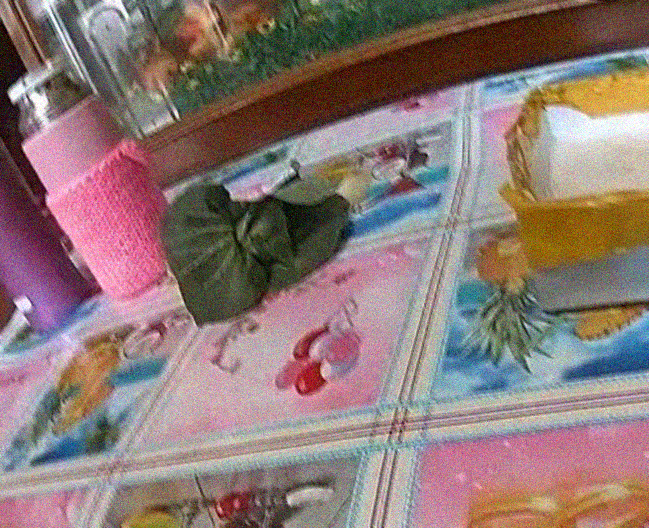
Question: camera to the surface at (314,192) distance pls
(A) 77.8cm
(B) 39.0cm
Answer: B

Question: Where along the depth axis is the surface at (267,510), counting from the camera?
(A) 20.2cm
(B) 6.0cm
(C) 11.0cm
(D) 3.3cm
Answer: A

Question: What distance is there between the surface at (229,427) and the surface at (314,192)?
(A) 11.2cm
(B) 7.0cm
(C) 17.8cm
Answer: C

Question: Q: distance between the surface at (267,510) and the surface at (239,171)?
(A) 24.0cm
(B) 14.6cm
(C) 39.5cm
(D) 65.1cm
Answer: C

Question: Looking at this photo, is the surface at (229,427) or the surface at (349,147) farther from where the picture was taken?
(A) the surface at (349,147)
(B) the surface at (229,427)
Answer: A

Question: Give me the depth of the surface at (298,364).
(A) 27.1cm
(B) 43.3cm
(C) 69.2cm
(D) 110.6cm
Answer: A

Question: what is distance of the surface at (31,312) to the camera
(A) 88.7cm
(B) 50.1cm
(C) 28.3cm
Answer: B

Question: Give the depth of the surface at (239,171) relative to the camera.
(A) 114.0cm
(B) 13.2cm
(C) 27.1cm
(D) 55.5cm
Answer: D

